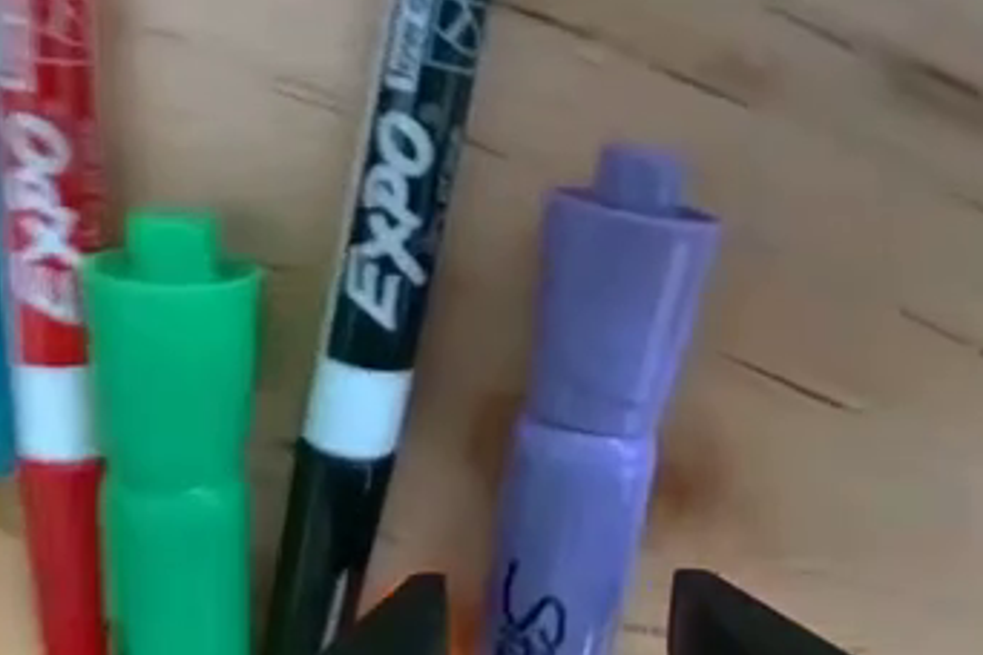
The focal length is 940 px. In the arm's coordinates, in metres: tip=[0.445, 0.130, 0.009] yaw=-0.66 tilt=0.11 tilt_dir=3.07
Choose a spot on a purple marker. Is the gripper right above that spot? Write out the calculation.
Purple marker: at (547, 564)
Spot straight below the gripper: (573, 606)
Gap right in the image ≈ -0.004 m
Gap up in the image ≈ 0.006 m
Image right, in the arm's axes = (cos(yaw), sin(yaw)) = (cos(-0.66), sin(-0.66)) = (0.790, -0.613)
Image up, in the arm's axes = (-sin(yaw), cos(yaw)) = (0.613, 0.790)
Move = gap right · image right + gap up · image up = -0.004 · (0.790, -0.613) + 0.006 · (0.613, 0.790) = (0.001, 0.007) m
Goal = tip + move = (0.445, 0.130) + (0.001, 0.007) = (0.446, 0.137) m
Distance to move = √(0.001² + 0.007²) = 0.007 m
Lined up (within 0.02 m)? 0.007 < 0.02, so yes
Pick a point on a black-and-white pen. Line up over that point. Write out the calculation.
Black-and-white pen: at (377, 305)
Spot straight below the gripper: (573, 606)
Gap right in the image ≈ -0.022 m
Gap up in the image ≈ 0.035 m
Image right, in the arm's axes = (cos(yaw), sin(yaw)) = (cos(-0.66), sin(-0.66)) = (0.790, -0.613)
Image up, in the arm's axes = (-sin(yaw), cos(yaw)) = (0.613, 0.790)
Move = gap right · image right + gap up · image up = -0.022 · (0.790, -0.613) + 0.035 · (0.613, 0.790) = (0.004, 0.041) m
Goal = tip + move = (0.445, 0.130) + (0.004, 0.041) = (0.449, 0.171) m
Distance to move = √(0.004² + 0.041²) = 0.041 m
Already lined up (within 0.02 m)? 0.041 ≥ 0.02, so no
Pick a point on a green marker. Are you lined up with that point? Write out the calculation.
Green marker: at (179, 478)
Spot straight below the gripper: (573, 606)
Gap right in the image ≈ -0.044 m
Gap up in the image ≈ 0.015 m
Image right, in the arm's axes = (cos(yaw), sin(yaw)) = (cos(-0.66), sin(-0.66)) = (0.790, -0.613)
Image up, in the arm's axes = (-sin(yaw), cos(yaw)) = (0.613, 0.790)
Move = gap right · image right + gap up · image up = -0.044 · (0.790, -0.613) + 0.015 · (0.613, 0.790) = (-0.026, 0.039) m
Goal = tip + move = (0.445, 0.130) + (-0.026, 0.039) = (0.419, 0.169) m
Distance to move = √((-0.026)² + 0.039²) = 0.047 m
Lined up (within 0.02 m)? 0.047 ≥ 0.02, so no
